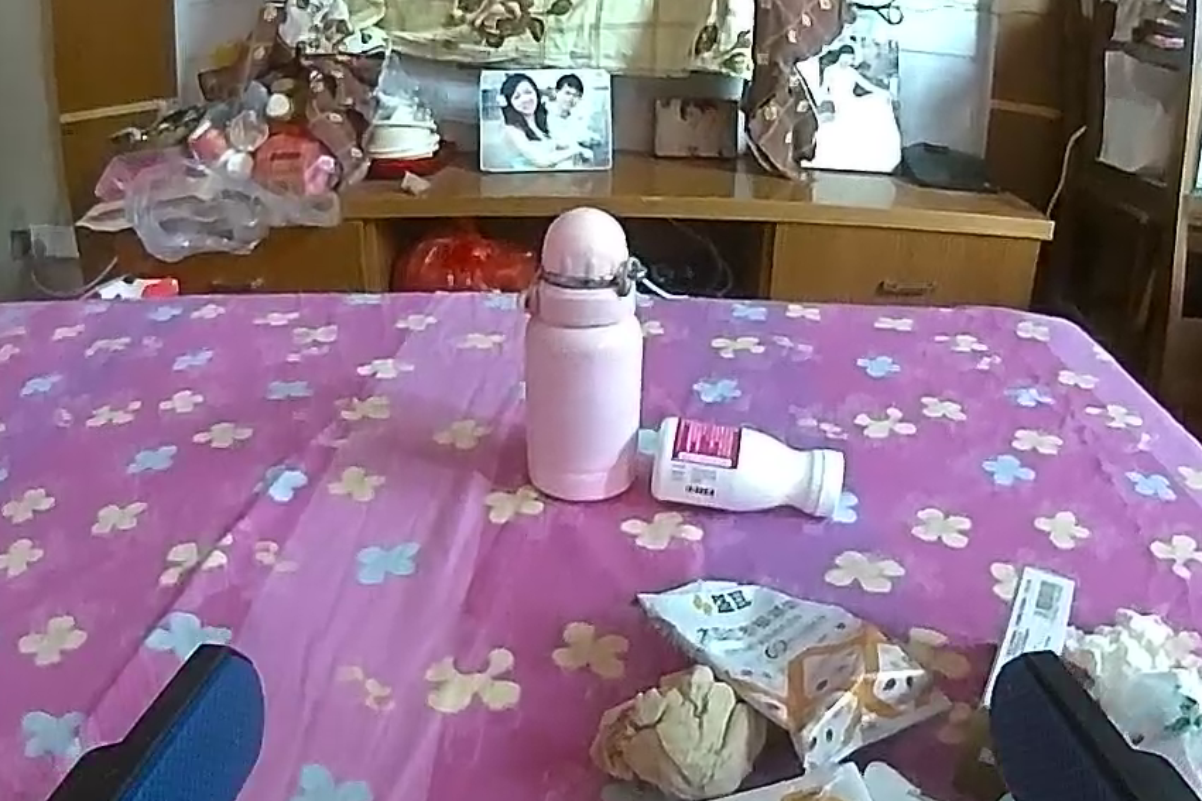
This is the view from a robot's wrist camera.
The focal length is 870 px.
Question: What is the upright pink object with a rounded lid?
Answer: It is a pink drink flask.

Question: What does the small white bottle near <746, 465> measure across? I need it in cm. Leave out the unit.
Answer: 4.9

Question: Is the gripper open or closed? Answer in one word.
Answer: Open

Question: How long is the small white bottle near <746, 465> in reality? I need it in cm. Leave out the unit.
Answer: 11.2

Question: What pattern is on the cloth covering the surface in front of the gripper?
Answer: Scattered flowers

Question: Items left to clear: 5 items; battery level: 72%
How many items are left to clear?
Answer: 5 items

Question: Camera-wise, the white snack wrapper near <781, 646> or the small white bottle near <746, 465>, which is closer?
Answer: white snack wrapper

